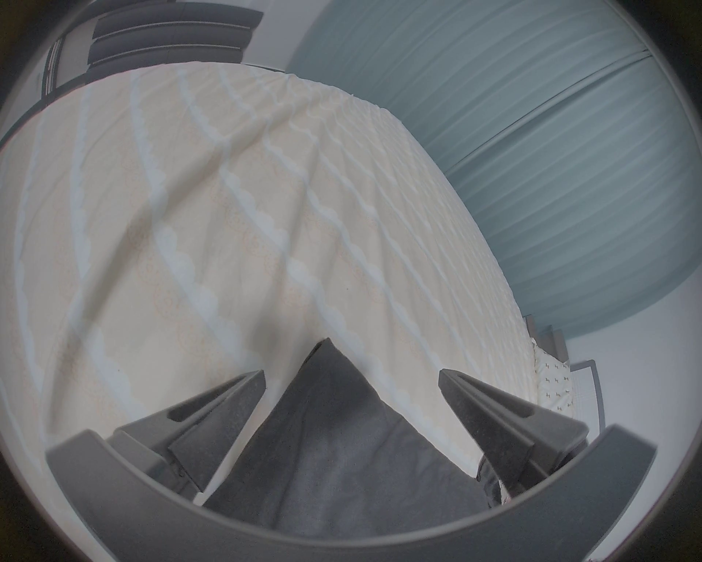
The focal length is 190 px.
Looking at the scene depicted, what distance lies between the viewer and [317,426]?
0.359 feet

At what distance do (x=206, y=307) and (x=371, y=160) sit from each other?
0.36 meters

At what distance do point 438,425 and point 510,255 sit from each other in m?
1.35

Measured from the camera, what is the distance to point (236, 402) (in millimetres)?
64

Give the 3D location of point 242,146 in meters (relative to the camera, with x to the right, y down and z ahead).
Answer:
(-0.115, -0.143, 0.159)

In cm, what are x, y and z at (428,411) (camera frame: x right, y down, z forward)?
(9.2, 15.2, 18.5)

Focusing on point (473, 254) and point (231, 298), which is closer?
point (231, 298)

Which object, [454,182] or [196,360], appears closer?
[196,360]

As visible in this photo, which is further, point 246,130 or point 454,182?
point 454,182

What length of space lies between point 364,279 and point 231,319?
130 mm

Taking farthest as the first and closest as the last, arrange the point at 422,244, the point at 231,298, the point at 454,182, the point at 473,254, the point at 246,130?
the point at 454,182, the point at 473,254, the point at 422,244, the point at 246,130, the point at 231,298

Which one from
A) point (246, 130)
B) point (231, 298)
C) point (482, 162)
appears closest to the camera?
point (231, 298)

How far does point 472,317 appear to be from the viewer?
0.35 m

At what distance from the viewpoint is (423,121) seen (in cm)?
92.7

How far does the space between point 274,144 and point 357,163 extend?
14.8 cm

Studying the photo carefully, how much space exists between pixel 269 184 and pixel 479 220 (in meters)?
1.32

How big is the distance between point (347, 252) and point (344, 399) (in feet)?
0.45

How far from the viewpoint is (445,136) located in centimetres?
90.6

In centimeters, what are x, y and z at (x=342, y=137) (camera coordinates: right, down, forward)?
(-1.5, -26.7, 30.3)

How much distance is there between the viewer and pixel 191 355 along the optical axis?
0.290 feet

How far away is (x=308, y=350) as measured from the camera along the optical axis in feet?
0.44

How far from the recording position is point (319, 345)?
141 mm

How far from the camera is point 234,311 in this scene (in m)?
0.11
